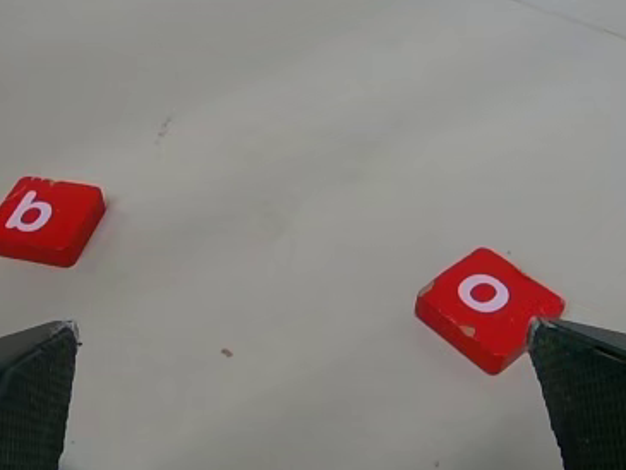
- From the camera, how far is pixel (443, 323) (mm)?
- around 182 mm
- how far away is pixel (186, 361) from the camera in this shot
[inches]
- around 7.0 in
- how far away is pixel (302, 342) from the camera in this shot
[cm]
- around 18.2 cm
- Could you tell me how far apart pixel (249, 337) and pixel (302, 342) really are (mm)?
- around 15 mm
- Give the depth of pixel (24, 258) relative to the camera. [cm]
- around 20.4 cm
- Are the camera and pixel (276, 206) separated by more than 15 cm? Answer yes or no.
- yes
